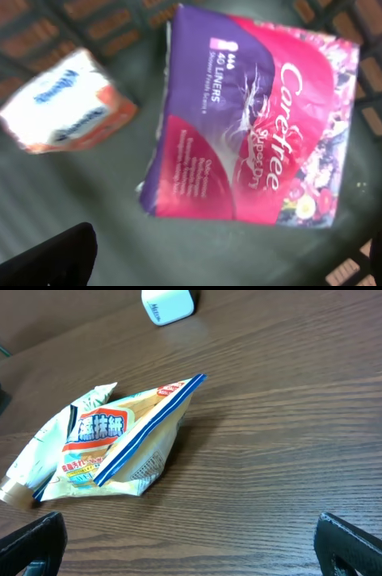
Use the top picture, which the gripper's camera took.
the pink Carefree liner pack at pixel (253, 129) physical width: 12 centimeters
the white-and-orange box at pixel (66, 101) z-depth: 12 centimeters
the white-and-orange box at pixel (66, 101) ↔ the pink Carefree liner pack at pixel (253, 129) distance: 10 centimeters
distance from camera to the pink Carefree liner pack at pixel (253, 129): 16 centimeters
